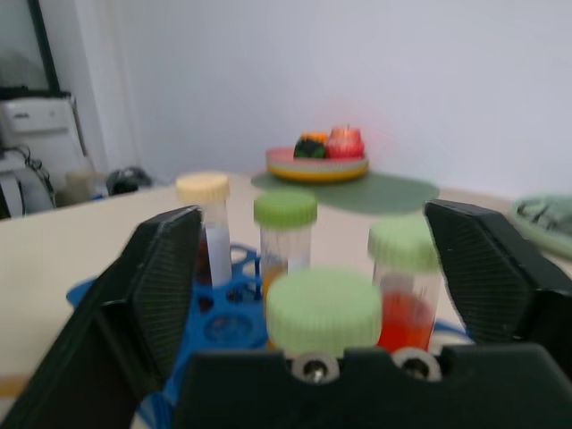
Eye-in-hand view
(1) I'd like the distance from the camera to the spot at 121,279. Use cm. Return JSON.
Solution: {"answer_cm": 6.4}
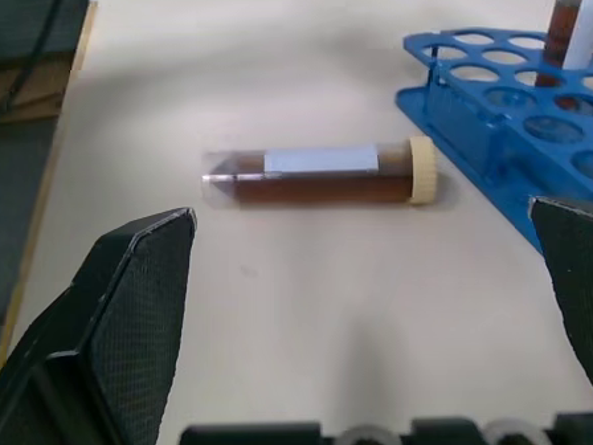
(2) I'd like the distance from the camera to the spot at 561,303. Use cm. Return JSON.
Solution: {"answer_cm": 9.2}
